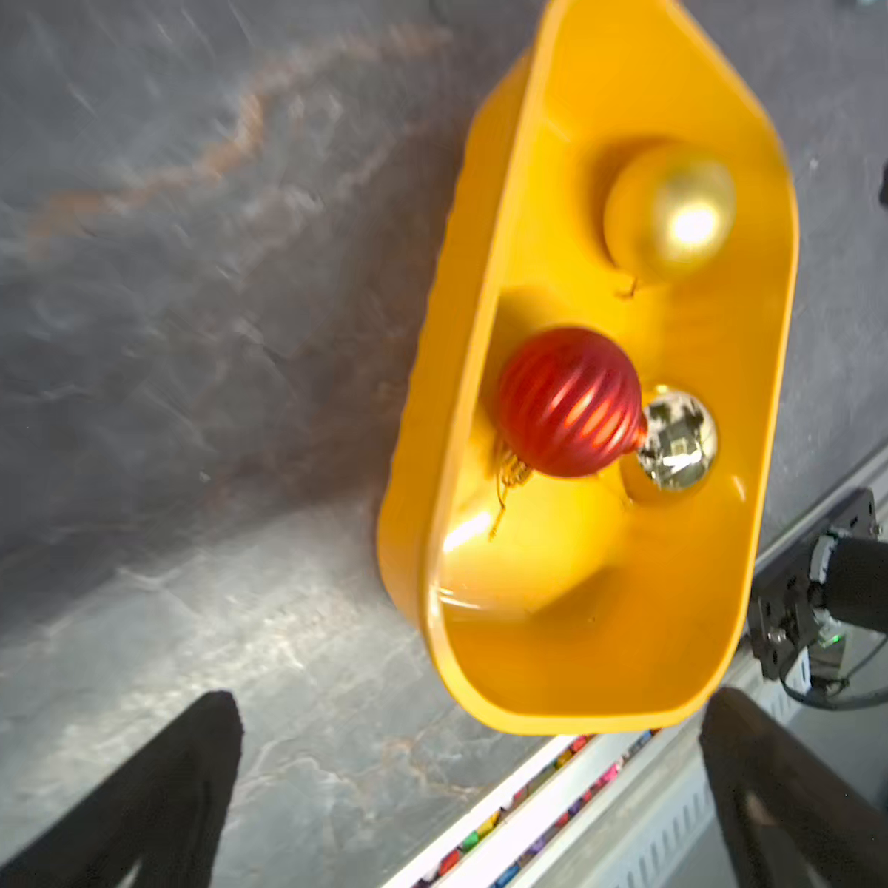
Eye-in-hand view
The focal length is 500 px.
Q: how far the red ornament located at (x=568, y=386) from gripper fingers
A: Roughly 11.7 centimetres.
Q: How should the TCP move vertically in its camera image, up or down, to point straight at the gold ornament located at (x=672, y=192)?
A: Nudge it up.
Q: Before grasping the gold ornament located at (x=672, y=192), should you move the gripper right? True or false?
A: True
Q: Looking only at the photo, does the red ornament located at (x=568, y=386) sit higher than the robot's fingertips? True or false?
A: True.
